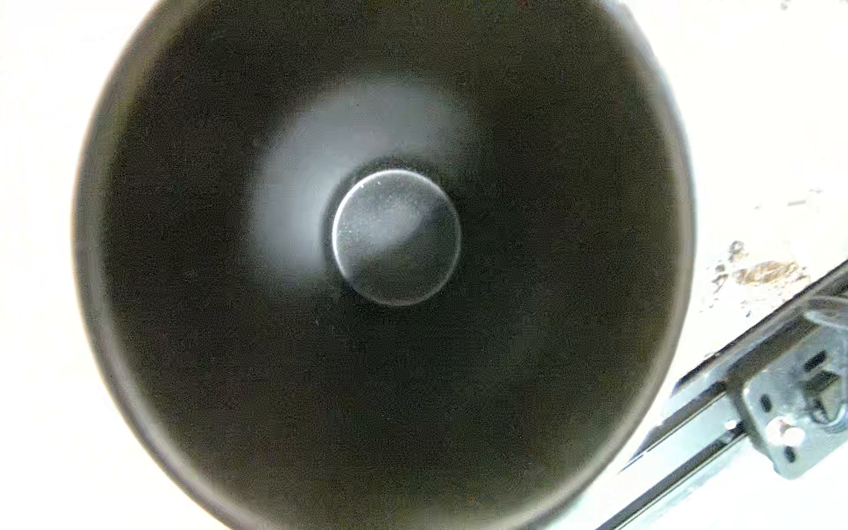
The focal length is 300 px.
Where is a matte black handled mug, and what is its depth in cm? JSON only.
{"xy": [384, 229], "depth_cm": 12.8}
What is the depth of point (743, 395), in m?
0.164
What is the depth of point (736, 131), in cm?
15.9
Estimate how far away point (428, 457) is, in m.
0.060
